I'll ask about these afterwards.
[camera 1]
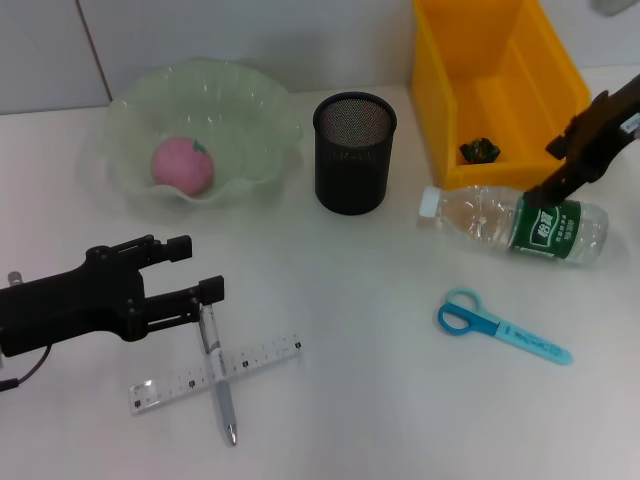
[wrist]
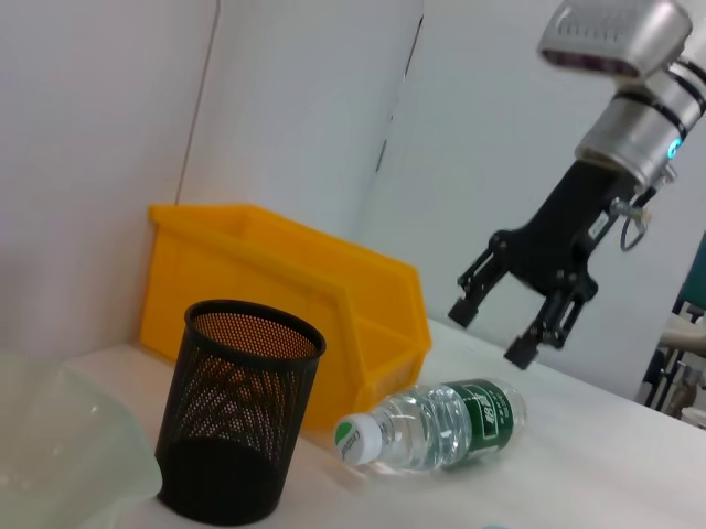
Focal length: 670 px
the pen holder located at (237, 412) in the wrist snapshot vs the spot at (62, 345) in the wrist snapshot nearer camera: The pen holder located at (237, 412) in the wrist snapshot.
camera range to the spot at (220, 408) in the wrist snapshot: 36.2 centimetres.
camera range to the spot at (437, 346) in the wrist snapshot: 78.5 centimetres.
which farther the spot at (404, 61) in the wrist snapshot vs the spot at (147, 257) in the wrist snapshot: The spot at (404, 61) in the wrist snapshot.
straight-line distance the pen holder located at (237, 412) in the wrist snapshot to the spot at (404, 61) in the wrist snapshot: 61.7 centimetres.
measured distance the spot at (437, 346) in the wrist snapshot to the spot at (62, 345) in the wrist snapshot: 43.0 centimetres.
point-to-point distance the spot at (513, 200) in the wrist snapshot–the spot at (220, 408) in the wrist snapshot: 57.5 centimetres.
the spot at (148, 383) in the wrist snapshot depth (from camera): 50.8 centimetres.
